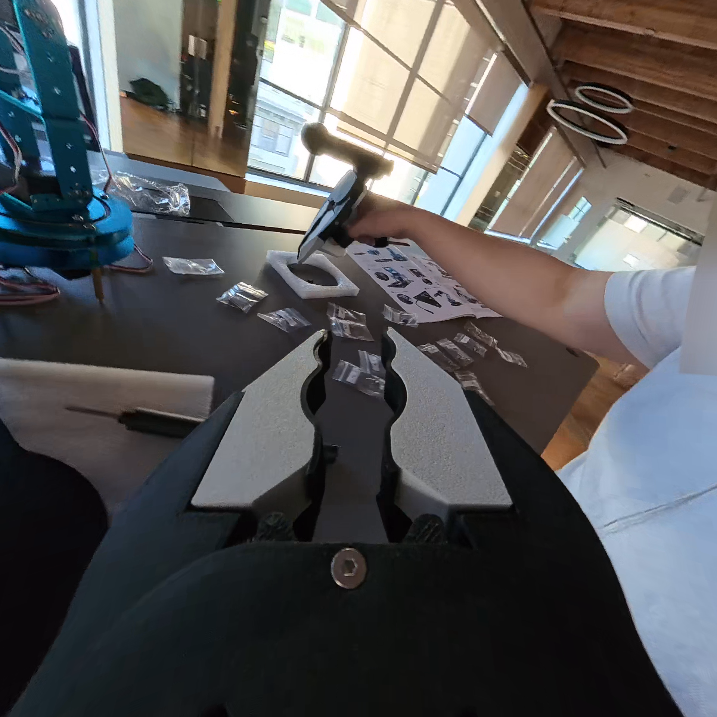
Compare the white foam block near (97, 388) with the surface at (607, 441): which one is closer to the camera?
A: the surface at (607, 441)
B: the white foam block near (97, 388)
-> B
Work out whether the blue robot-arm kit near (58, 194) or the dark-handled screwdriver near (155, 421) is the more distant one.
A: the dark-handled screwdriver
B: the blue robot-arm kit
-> B
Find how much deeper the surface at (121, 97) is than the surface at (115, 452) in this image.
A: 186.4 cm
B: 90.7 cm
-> A
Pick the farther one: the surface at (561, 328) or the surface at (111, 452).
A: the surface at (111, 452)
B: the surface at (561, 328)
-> B
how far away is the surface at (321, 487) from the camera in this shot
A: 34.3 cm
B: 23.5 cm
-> B
